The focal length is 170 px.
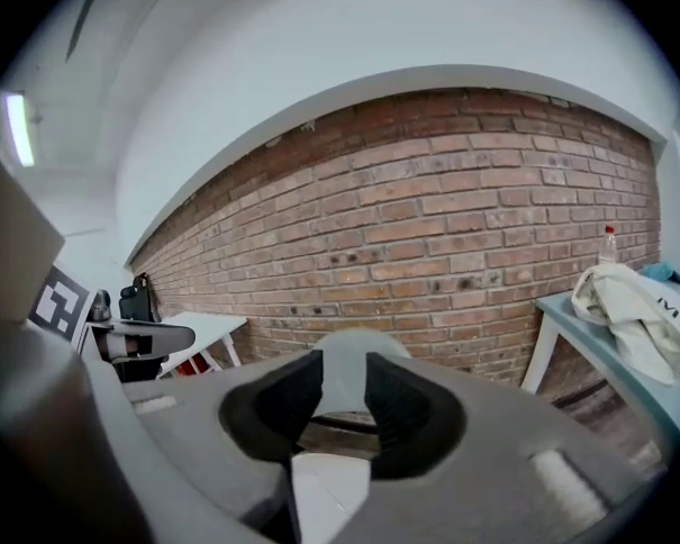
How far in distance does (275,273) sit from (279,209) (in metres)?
0.249

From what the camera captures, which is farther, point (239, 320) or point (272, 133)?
point (239, 320)

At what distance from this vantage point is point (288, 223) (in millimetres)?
584

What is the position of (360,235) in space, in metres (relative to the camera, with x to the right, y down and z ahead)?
(0.063, -0.113, 0.516)

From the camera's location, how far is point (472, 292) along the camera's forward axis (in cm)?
44.7

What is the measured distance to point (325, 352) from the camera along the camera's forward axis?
44.6 centimetres

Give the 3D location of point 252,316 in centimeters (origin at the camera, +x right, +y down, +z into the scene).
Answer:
(-42.8, 21.9, 76.6)

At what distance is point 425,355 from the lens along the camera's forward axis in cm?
54.1

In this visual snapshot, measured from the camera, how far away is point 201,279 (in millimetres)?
856

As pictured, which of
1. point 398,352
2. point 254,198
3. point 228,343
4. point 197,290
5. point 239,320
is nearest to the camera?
point 398,352

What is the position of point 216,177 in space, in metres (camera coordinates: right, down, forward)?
(-0.595, -0.455, 0.646)

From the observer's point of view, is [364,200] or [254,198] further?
[254,198]

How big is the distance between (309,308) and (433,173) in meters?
0.614

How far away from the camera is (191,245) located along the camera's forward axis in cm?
82.4

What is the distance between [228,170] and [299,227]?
469 mm

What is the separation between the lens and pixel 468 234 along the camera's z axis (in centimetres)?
41.9

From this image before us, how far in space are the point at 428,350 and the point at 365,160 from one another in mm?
662

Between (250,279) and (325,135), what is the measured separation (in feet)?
2.118

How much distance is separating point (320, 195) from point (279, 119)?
0.270 m

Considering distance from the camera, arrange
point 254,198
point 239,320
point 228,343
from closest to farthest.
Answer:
1. point 254,198
2. point 228,343
3. point 239,320

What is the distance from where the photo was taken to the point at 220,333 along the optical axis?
0.639 meters

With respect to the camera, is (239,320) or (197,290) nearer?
(239,320)

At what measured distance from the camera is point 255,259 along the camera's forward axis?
2.203 ft
